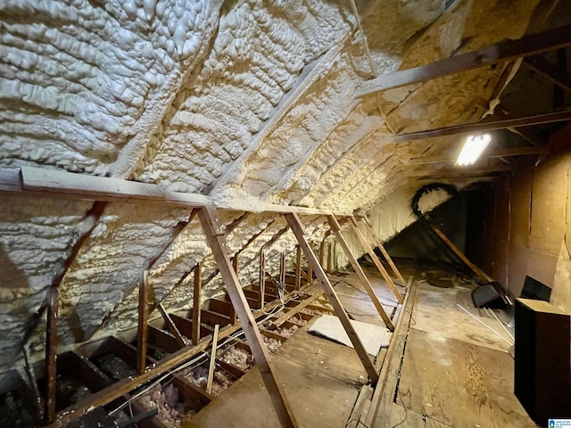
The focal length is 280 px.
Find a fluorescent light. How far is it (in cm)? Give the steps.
Location: (473, 149)
Edge pixels: (459, 164), (487, 134)
Apparent size = √((487 - 459)² + (164 - 134)²) = 41 px
Real size ≈ 55.3 cm
Depth = focal length · real size / apparent size = 280 · 55.3 / 41 = 377.7 cm
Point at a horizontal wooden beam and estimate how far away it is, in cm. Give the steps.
Location: (491, 154)
Edge pixels: (407, 163), (541, 149)
Apparent size = √((541 - 407)² + (163 - 149)²) = 135 px
Real size ≈ 204.8 cm
Depth = focal length · real size / apparent size = 280 · 204.8 / 135 = 424.8 cm
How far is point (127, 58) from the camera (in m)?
1.466
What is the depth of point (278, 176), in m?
2.892
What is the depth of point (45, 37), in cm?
135.1
